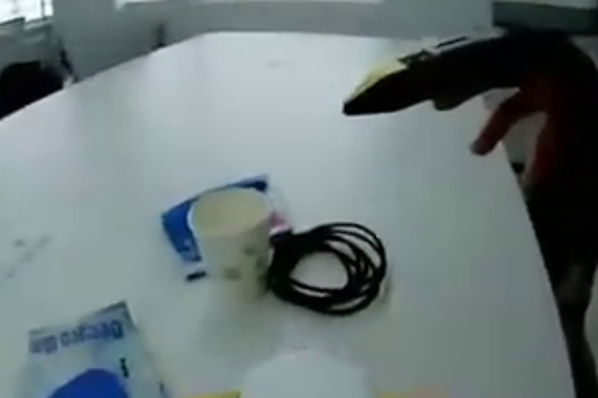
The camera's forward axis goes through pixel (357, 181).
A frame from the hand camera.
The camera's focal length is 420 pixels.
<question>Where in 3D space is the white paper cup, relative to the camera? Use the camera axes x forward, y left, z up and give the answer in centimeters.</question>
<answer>[35.8, 8.6, -2.2]</answer>
